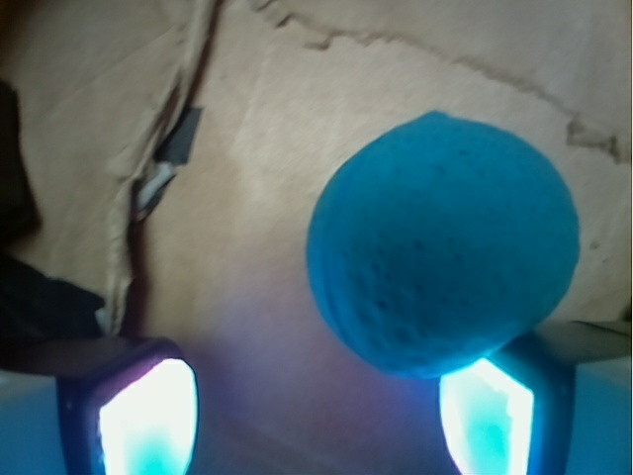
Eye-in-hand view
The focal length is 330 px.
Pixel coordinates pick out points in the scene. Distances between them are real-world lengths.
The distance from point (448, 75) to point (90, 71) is 8.7 cm.
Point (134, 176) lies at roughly 7.5 cm from the camera.
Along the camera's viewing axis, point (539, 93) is 6.2 cm out.
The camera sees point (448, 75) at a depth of 6.5 cm.
